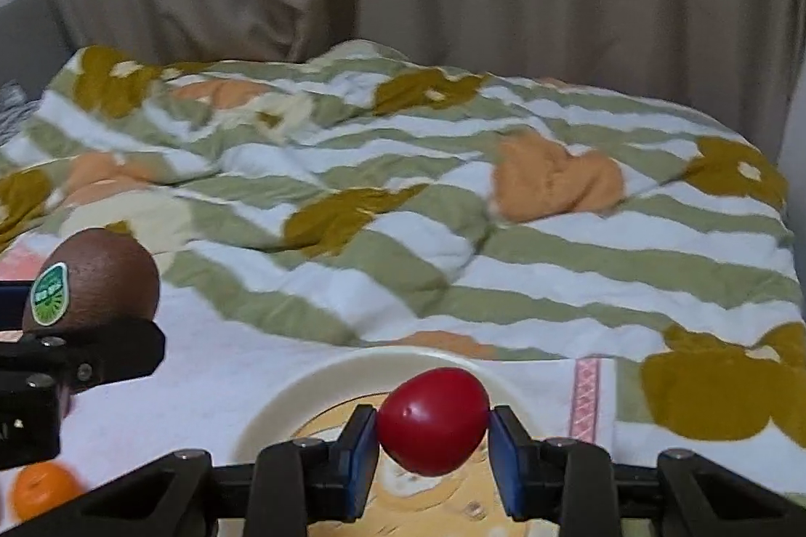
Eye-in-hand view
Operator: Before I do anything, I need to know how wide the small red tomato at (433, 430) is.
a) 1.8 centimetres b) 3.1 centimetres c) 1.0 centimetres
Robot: b
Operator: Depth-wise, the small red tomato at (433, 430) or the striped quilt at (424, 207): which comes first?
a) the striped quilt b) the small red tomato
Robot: b
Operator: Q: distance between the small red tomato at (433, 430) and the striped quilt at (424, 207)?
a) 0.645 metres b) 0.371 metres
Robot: a
